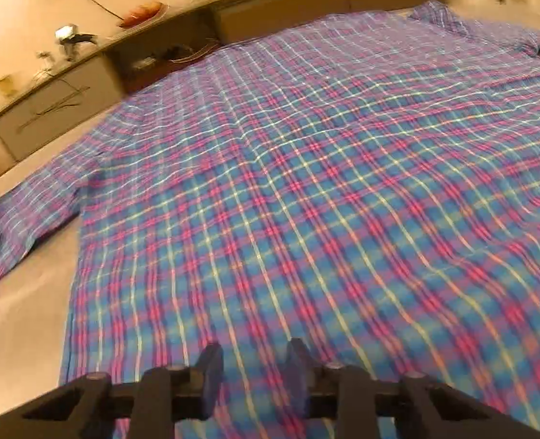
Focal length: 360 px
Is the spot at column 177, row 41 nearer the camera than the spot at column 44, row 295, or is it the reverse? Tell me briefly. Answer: Pretty sure it's the spot at column 44, row 295.
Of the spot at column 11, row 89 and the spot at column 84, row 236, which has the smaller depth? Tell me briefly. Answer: The spot at column 84, row 236 is closer to the camera.
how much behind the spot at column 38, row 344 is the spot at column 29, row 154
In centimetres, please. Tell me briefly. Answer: Just about 124 cm.
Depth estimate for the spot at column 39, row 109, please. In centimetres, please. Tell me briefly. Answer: Close to 135 cm.
